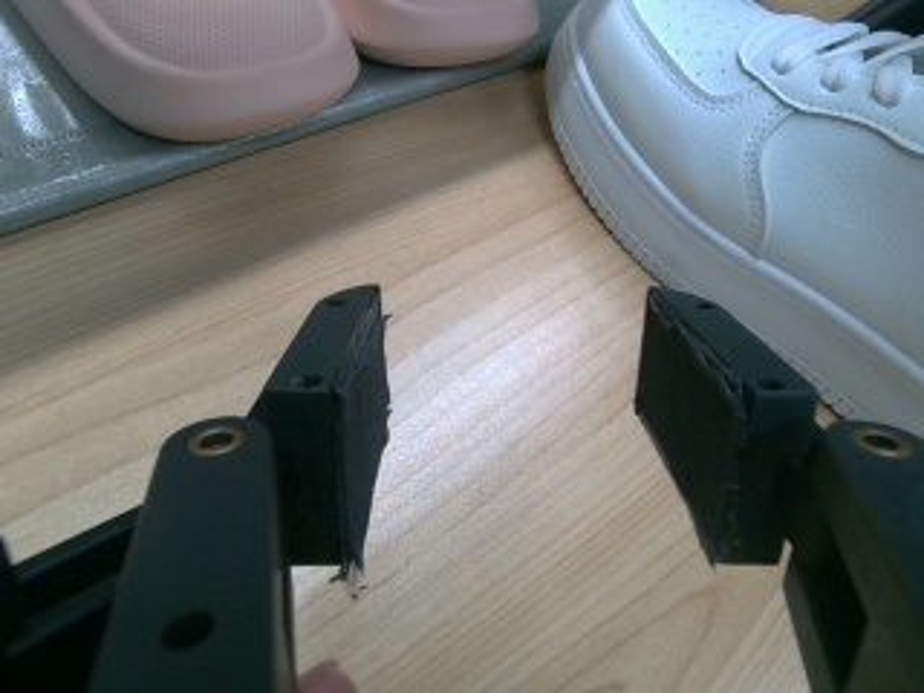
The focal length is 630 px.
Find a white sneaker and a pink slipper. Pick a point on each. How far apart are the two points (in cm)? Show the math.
White sneaker: pixel (827, 168), depth ≈ 19.0 cm
Pink slipper: pixel (206, 70), depth ≈ 18.1 cm
Offset in the image plane ≈ 18.8 cm
Depth offset = 19.0 - 18.1 = 0.9 cm
Distance = √(offset in the image plane² + depth offset²) = √(18.8² + 0.9²) = 18.8 cm
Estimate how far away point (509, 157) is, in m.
0.246
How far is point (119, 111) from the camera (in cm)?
18.9
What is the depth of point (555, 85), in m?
0.246
